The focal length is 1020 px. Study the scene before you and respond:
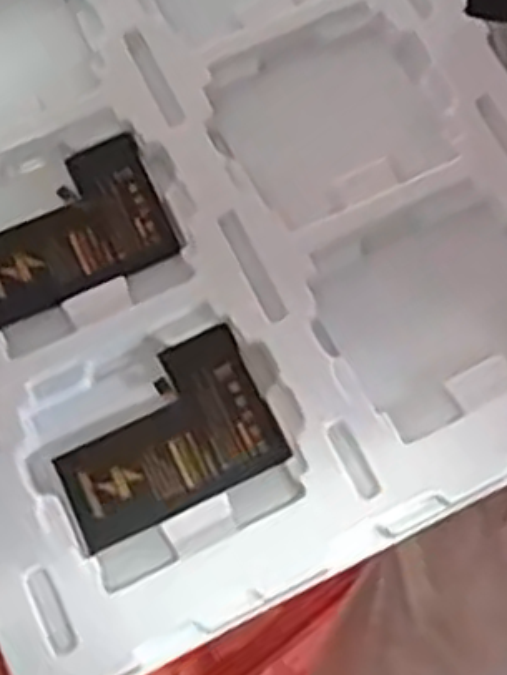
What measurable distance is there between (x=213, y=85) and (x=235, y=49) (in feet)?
0.064

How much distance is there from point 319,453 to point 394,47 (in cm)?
17.8

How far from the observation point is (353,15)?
0.434 metres

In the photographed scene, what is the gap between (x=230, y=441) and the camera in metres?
0.389

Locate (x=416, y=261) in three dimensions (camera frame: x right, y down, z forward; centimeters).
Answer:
(6.6, -3.1, 41.4)

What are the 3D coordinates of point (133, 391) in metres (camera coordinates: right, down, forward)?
(-0.046, 0.021, 0.399)

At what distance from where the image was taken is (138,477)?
385mm

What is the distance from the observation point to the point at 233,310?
39.6 centimetres

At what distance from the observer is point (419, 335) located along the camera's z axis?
1.342 ft

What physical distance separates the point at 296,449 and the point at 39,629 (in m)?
0.110

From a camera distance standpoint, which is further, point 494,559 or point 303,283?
point 494,559

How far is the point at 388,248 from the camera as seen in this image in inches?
16.30

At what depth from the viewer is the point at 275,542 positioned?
0.376 m

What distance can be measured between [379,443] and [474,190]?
0.367ft

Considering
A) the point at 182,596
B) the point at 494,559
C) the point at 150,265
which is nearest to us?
the point at 182,596

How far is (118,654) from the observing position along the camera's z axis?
14.30 inches

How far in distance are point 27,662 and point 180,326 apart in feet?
0.428

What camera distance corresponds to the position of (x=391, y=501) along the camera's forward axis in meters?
0.378

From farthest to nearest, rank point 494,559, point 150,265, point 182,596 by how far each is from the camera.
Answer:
point 494,559, point 150,265, point 182,596

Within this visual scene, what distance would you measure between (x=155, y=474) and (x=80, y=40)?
18.7 centimetres

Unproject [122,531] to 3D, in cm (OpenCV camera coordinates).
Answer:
(-4.8, 7.0, 37.9)

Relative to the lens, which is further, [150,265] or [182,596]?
[150,265]
